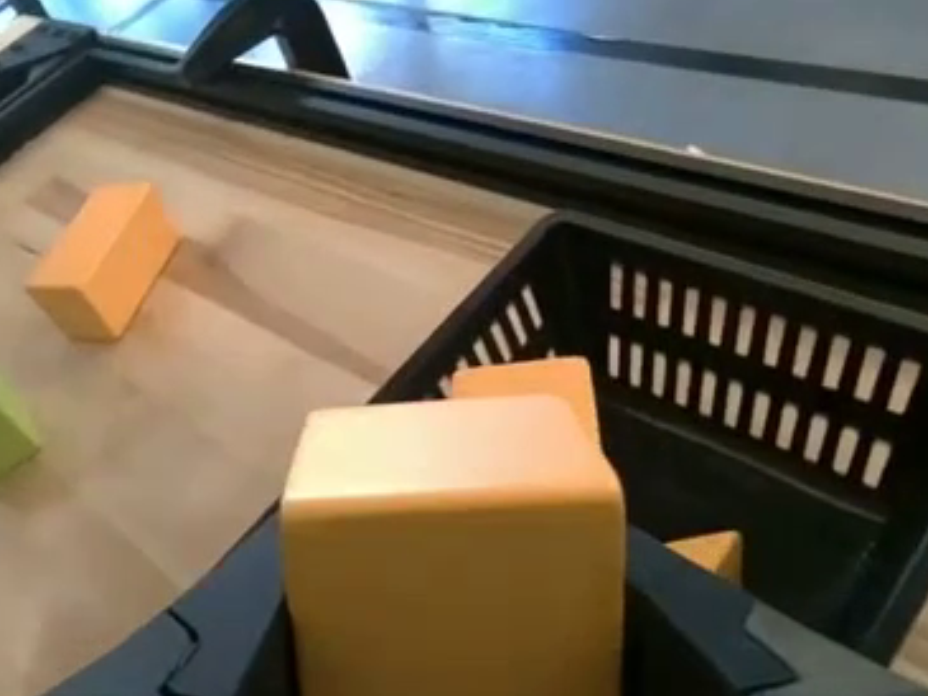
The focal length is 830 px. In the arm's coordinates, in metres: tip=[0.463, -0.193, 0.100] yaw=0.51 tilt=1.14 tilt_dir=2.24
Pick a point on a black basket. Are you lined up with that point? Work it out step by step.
Black basket: pixel (812, 412)
Spot straight below the gripper: (441, 539)
Gap right in the image ≈ 0.074 m
Gap up in the image ≈ 0.072 m
Image right, in the arm's axes = (cos(yaw), sin(yaw)) = (cos(0.51), sin(0.51)) = (0.873, 0.488)
Image up, in the arm's axes = (-sin(yaw), cos(yaw)) = (-0.488, 0.873)
Move = gap right * image right + gap up * image up = 0.074 * (0.873, 0.488) + 0.072 * (-0.488, 0.873) = (0.029, 0.099) m
New position = tip + move = (0.463, -0.193) + (0.029, 0.099) = (0.492, -0.094) m
Distance to move = sqrt(0.029^2 + 0.099^2) = 0.103 m
Lined up (within 0.02 m)? 0.103 >= 0.02, so no
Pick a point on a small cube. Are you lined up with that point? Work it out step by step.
Small cube: pixel (451, 511)
Spot straight below the gripper: (441, 539)
Gap right in the image ≈ 0.008 m
Gap up in the image ≈ -0.017 m (as if seen from straight overhead; perspective puts the point's pixel above the landing spot)
Image right, in the arm's axes = (cos(yaw), sin(yaw)) = (cos(0.51), sin(0.51)) = (0.873, 0.488)
Image up, in the arm's axes = (-sin(yaw), cos(yaw)) = (-0.488, 0.873)
Move = gap right * image right + gap up * image up = 0.008 * (0.873, 0.488) + (-0.017) * (-0.488, 0.873) = (0.015, -0.011) m
New position = tip + move = (0.463, -0.193) + (0.015, -0.011) = (0.478, -0.204) m
Distance to move = sqrt(0.015^2 + (-0.011)^2) = 0.019 m
Lined up (within 0.02 m)? 0.019 < 0.02, so yes
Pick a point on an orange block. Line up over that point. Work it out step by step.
Orange block: pixel (100, 267)
Spot straight below the gripper: (441, 539)
Gap right in the image ≈ -0.142 m
Gap up in the image ≈ 0.194 m
Image right, in the arm's axes = (cos(yaw), sin(yaw)) = (cos(0.51), sin(0.51)) = (0.873, 0.488)
Image up, in the arm's axes = (-sin(yaw), cos(yaw)) = (-0.488, 0.873)
Move = gap right * image right + gap up * image up = -0.142 * (0.873, 0.488) + 0.194 * (-0.488, 0.873) = (-0.219, 0.100) m
New position = tip + move = (0.463, -0.193) + (-0.219, 0.100) = (0.244, -0.093) m
Distance to move = sqrt((-0.219)^2 + 0.100^2) = 0.241 m
Lined up before moving (within 0.02 m)? 0.241 >= 0.02, so no
